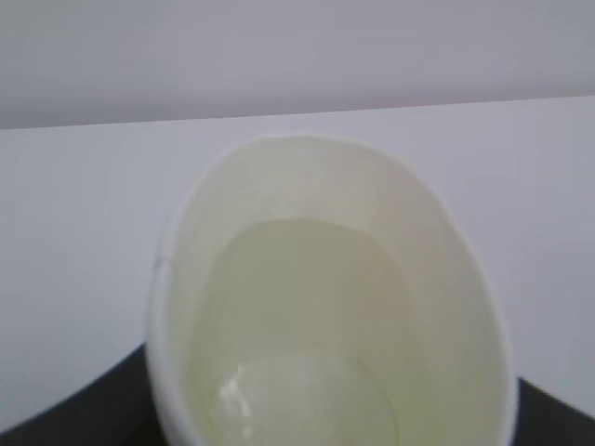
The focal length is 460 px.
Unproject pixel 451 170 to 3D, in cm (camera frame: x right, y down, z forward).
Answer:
(10.9, -2.6, 32.5)

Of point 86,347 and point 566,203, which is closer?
point 86,347

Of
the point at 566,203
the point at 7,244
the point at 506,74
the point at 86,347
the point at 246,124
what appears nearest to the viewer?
the point at 86,347

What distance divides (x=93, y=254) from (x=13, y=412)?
0.281 feet

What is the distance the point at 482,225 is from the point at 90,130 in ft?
0.916

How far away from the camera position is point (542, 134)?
14.89 inches

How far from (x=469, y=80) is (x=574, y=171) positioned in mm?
140

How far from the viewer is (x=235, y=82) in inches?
14.88

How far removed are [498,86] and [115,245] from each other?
379mm

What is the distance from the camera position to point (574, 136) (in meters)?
0.379

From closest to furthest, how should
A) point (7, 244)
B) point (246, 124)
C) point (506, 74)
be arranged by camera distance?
point (7, 244), point (246, 124), point (506, 74)

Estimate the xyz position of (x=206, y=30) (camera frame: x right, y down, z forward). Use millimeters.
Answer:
(-68, -133, 345)

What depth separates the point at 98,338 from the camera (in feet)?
0.649

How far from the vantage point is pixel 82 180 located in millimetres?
289

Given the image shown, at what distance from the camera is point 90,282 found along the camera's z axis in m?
0.223

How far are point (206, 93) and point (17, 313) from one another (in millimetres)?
230

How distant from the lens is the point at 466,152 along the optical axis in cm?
34.7

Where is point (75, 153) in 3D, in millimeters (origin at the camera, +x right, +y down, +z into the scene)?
(-151, -37, 314)

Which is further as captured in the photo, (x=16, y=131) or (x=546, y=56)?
(x=546, y=56)

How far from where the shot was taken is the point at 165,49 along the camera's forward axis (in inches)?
13.72

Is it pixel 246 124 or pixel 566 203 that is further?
pixel 246 124

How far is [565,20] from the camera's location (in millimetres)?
412

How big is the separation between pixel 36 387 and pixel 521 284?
0.227 metres
